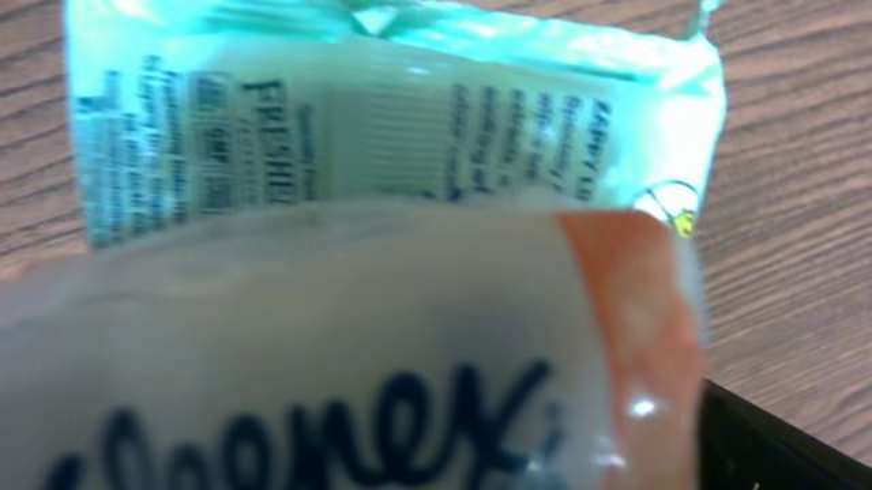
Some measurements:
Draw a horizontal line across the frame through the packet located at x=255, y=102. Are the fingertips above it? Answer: No.
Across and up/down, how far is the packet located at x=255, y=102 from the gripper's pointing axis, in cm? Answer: You'd move 5.2cm left and 5.4cm up.
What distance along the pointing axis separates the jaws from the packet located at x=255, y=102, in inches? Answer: 2.4in forward.
